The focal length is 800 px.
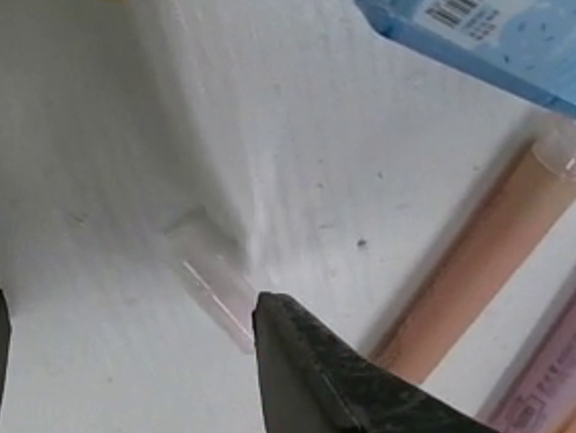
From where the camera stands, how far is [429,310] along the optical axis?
170 millimetres

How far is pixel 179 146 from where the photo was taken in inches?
5.03

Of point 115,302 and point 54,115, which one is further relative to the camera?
point 115,302

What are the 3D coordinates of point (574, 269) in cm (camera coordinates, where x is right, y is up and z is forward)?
(6.1, -1.1, 18.4)

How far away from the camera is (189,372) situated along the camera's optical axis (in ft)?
0.566

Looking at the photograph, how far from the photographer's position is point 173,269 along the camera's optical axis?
5.82 inches

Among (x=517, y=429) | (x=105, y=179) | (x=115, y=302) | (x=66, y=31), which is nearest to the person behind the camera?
(x=66, y=31)

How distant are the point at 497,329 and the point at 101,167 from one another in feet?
0.353

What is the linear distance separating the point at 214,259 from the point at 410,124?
4.3 centimetres

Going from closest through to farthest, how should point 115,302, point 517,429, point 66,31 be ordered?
point 66,31, point 115,302, point 517,429

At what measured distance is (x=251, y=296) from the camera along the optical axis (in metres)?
0.160

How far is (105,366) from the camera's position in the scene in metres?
0.164

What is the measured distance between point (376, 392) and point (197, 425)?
4.08 inches

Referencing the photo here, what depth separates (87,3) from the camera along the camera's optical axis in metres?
0.106

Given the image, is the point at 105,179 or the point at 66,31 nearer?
the point at 66,31

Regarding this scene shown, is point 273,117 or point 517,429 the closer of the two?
point 273,117

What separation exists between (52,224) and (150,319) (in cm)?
3.3

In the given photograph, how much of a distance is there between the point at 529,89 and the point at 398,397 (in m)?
0.056

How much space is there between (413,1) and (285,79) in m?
0.025

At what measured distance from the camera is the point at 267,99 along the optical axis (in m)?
0.126

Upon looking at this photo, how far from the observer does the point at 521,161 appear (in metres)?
0.151

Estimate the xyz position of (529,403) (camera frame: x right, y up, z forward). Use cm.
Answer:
(5.8, -4.6, 20.6)

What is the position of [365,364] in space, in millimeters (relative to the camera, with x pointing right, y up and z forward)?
(10, -19, 105)
